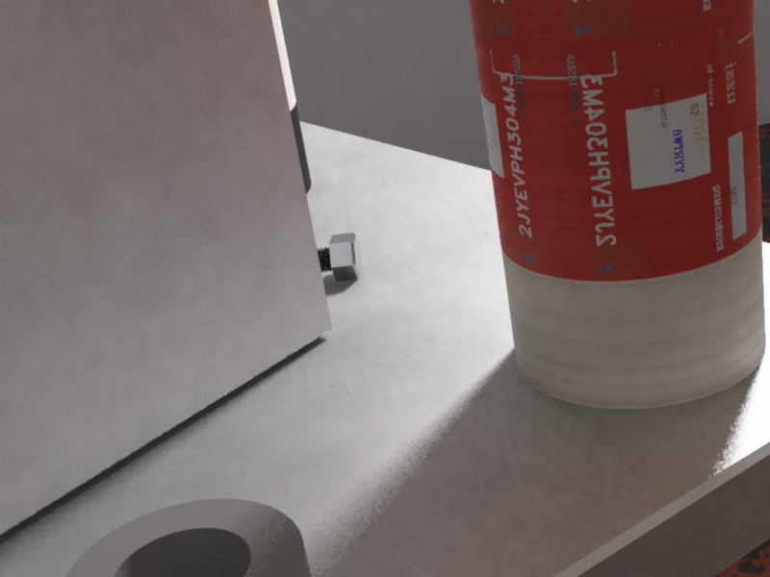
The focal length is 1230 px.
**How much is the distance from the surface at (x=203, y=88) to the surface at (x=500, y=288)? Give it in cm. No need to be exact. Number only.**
13

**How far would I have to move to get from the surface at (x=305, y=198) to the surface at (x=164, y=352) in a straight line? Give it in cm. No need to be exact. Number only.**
7

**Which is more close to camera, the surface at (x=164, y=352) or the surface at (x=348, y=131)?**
surface at (x=164, y=352)

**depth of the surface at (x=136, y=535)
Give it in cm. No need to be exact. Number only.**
29

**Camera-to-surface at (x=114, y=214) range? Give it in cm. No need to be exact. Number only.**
35

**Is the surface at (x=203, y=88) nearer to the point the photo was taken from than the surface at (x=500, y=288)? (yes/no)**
yes

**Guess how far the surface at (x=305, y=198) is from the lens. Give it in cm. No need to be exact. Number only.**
40

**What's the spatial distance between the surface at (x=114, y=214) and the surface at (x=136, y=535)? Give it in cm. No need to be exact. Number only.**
10

